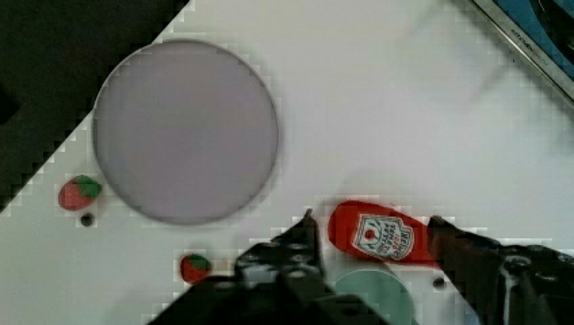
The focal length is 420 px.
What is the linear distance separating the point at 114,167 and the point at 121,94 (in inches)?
3.38

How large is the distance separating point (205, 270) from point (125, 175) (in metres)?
0.15

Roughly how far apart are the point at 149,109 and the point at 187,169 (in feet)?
0.28

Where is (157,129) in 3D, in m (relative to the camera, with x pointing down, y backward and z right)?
(-0.034, -0.493, -0.160)

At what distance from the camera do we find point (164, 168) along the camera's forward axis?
0.49 meters

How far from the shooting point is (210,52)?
1.630 feet

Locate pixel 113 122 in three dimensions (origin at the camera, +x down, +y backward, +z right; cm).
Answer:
(-4.2, -49.1, -21.1)

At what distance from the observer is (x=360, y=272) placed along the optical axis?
0.51 metres

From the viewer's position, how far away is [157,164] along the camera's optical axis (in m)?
0.49

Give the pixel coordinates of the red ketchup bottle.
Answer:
[378,237]

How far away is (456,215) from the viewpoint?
521 millimetres

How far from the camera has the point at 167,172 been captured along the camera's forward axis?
0.49 m

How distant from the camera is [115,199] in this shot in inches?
19.95

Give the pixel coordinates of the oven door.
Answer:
(535, 41)

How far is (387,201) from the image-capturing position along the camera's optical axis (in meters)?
0.52

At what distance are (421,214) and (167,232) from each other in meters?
0.31
